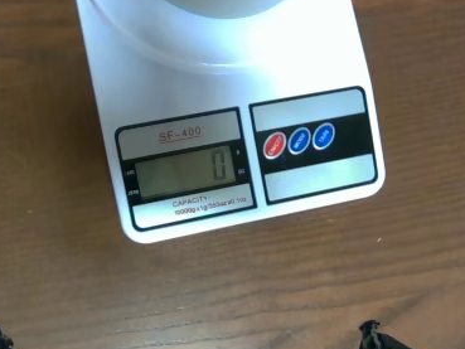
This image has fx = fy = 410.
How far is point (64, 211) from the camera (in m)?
0.227
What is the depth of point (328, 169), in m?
0.228
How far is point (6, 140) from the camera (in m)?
0.226
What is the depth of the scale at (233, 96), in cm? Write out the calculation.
Physical size ≈ 15.0 cm
Edge pixels: (100, 116), (366, 64)
Apparent size = √((366 - 100)² + (116 - 64)²) = 271 px
Depth = focal length · physical size / apparent size = 410 · 15.0 / 271 = 22.7 cm
